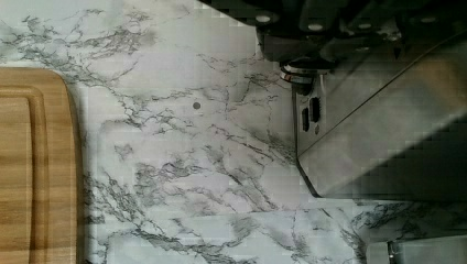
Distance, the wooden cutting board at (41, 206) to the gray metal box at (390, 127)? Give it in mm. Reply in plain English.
I get 202mm.
